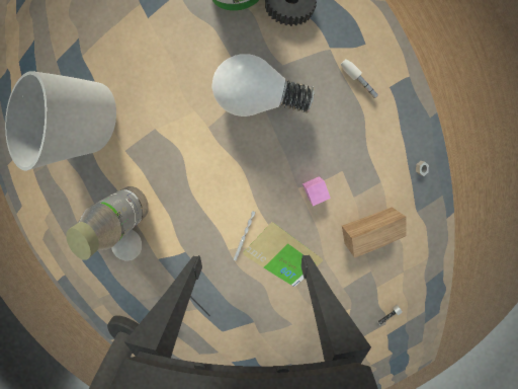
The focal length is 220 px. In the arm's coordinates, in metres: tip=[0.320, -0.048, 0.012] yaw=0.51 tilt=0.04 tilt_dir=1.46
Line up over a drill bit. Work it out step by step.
Drill bit: pixel (244, 236)
Spot straight below the gripper: (252, 219)
Error right in the picture ≈ -0.010 m
Error up in the picture ≈ -0.020 m
Picture right, in the arm's axes = (cos(yaw), sin(yaw)) = (cos(0.51), sin(0.51)) = (0.873, 0.488)
Picture up, in the arm's axes = (-sin(yaw), cos(yaw)) = (-0.488, 0.873)
Move = error right × picture right + error up × picture up = -0.010 × (0.873, 0.488) + (-0.020) × (-0.488, 0.873) = (0.001, -0.022) m
Target = tip + move = (0.320, -0.048) + (0.001, -0.022) = (0.321, -0.070) m
Length of the move = √(0.001² + (-0.022)²) = 0.022 m
Already lined up (within 0.02 m)? 0.022 ≥ 0.02, so no
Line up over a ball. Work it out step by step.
Ball: pixel (127, 246)
Spot straight below the gripper: (252, 219)
Error right in the picture ≈ -0.142 m
Error up in the picture ≈ -0.018 m
Picture right, in the arm's axes = (cos(yaw), sin(yaw)) = (cos(0.51), sin(0.51)) = (0.873, 0.488)
Picture up, in the arm's axes = (-sin(yaw), cos(yaw)) = (-0.488, 0.873)
Move = error right × picture right + error up × picture up = -0.142 × (0.873, 0.488) + (-0.018) × (-0.488, 0.873) = (-0.115, -0.085) m
Target = tip + move = (0.320, -0.048) + (-0.115, -0.085) = (0.205, -0.133) m
Length of the move = √((-0.115)² + (-0.085)²) = 0.143 m
Already lined up (within 0.02 m)? 0.143 ≥ 0.02, so no
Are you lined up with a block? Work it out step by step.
Block: pixel (316, 190)
Spot straight below the gripper: (252, 219)
Error right in the picture ≈ 0.064 m
Error up in the picture ≈ 0.036 m
Picture right, in the arm's axes = (cos(yaw), sin(yaw)) = (cos(0.51), sin(0.51)) = (0.873, 0.488)
Picture up, in the arm's axes = (-sin(yaw), cos(yaw)) = (-0.488, 0.873)
Move = error right × picture right + error up × picture up = 0.064 × (0.873, 0.488) + 0.036 × (-0.488, 0.873) = (0.038, 0.063) m
Target = tip + move = (0.320, -0.048) + (0.038, 0.063) = (0.358, 0.015) m
Length of the move = √(0.038² + 0.063²) = 0.074 m
Lined up (within 0.02 m)? 0.074 ≥ 0.02, so no
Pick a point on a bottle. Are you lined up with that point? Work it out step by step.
Bottle: pixel (107, 222)
Spot straight below the gripper: (252, 219)
Error right in the picture ≈ -0.125 m
Error up in the picture ≈ 0.030 m
Picture right, in the arm's axes = (cos(yaw), sin(yaw)) = (cos(0.51), sin(0.51)) = (0.873, 0.488)
Picture up, in the arm's axes = (-sin(yaw), cos(yaw)) = (-0.488, 0.873)
Move = error right × picture right + error up × picture up = -0.125 × (0.873, 0.488) + 0.030 × (-0.488, 0.873) = (-0.124, -0.035) m
Target = tip + move = (0.320, -0.048) + (-0.124, -0.035) = (0.196, -0.083) m
Length of the move = √((-0.124)² + (-0.035)²) = 0.129 m
Lined up (within 0.02 m)? 0.129 ≥ 0.02, so no
